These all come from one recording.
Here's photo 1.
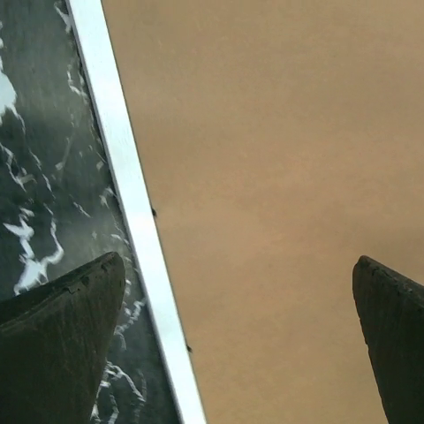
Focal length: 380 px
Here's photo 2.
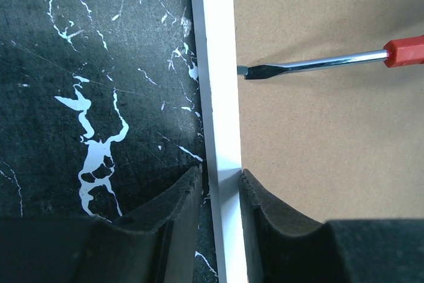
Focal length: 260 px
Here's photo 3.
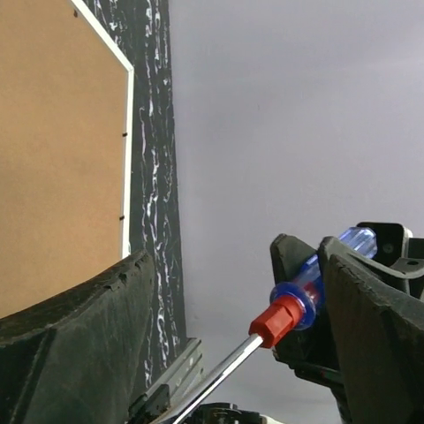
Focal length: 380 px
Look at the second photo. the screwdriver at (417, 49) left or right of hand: right
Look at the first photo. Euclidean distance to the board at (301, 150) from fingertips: 5.7 inches
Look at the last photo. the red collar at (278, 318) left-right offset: 0.7 inches right
